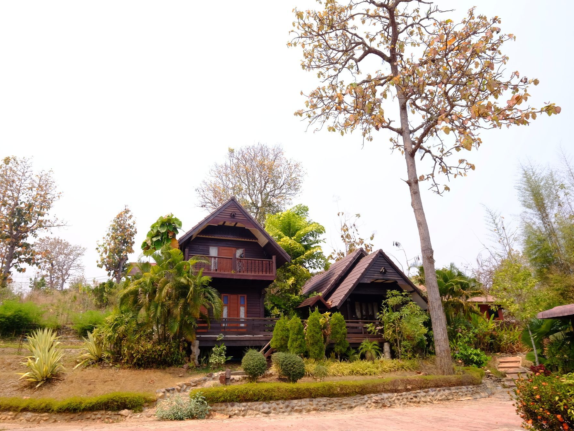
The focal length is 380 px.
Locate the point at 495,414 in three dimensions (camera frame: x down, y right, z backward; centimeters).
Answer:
(541, 567, -1029)

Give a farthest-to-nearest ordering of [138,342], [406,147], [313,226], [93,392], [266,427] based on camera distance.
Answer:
[313,226], [406,147], [138,342], [93,392], [266,427]

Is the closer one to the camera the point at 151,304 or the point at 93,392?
the point at 93,392

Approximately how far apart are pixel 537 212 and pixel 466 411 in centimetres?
1632

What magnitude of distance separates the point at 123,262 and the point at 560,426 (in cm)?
3065

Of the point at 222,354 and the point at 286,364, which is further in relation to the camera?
the point at 222,354

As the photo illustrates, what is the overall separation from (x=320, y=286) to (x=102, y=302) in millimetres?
13719

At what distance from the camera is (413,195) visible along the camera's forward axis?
1679cm

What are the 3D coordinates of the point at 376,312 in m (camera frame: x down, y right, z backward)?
(5.35, 4.92, -20.75)

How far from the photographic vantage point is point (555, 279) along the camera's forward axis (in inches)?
774

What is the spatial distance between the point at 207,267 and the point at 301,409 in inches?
345

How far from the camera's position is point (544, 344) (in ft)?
48.4

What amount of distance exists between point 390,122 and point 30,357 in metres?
16.9

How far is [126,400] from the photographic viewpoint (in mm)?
10634

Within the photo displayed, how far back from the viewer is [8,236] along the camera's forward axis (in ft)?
84.9

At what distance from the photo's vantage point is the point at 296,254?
73.9ft

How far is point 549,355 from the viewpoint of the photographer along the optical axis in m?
13.6

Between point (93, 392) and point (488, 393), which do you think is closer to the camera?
point (93, 392)

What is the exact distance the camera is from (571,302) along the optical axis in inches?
731

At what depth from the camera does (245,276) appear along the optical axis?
18.5 metres

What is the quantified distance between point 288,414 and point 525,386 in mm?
6646

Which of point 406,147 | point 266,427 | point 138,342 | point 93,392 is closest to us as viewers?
point 266,427

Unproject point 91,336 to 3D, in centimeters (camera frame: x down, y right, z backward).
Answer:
(470, -761, -1465)
